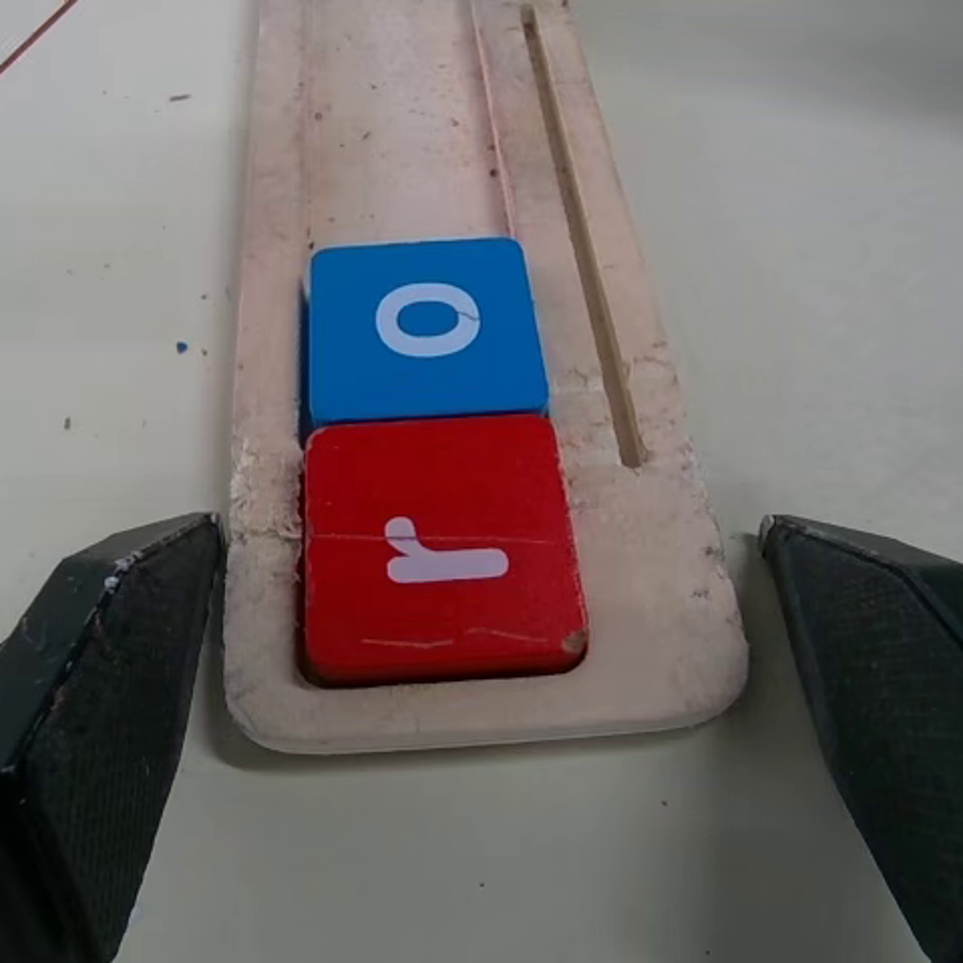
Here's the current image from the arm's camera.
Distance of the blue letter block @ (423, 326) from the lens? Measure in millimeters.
Roughly 106 millimeters from the viewpoint.

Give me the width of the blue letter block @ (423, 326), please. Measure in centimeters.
I'd say 3.0 centimeters.

